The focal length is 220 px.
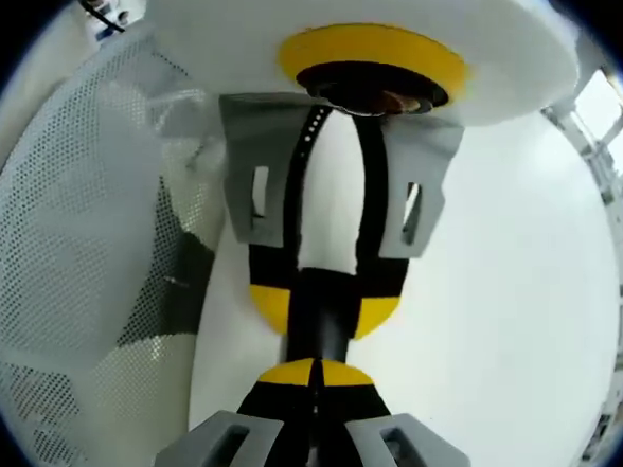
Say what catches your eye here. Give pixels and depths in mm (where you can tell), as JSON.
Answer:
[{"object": "remote", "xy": [322, 323], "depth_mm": 127}, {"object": "mesh chair", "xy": [68, 265]}]

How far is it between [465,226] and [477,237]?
0.017 m

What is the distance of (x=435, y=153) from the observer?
0.072 metres

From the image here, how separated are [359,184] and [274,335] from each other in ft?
0.449

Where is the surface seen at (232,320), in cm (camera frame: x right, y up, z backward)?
(-5.5, -5.9, -14.0)

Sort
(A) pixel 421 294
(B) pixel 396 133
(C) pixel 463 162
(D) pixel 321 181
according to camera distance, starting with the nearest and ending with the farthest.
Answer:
1. (B) pixel 396 133
2. (A) pixel 421 294
3. (D) pixel 321 181
4. (C) pixel 463 162

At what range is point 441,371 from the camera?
131 mm

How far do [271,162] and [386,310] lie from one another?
9.3 cm

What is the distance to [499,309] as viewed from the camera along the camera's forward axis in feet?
0.485

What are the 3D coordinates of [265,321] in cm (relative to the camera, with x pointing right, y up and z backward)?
(-3.1, -5.9, -14.1)

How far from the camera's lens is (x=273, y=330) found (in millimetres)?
139

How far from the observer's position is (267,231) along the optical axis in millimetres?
98

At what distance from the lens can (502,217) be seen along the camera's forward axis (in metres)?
0.185

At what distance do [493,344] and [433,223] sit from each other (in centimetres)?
16.1

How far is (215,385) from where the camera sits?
0.121 meters

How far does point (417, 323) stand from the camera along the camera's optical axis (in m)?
0.146

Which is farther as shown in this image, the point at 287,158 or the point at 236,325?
the point at 236,325

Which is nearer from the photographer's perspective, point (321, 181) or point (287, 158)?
point (287, 158)
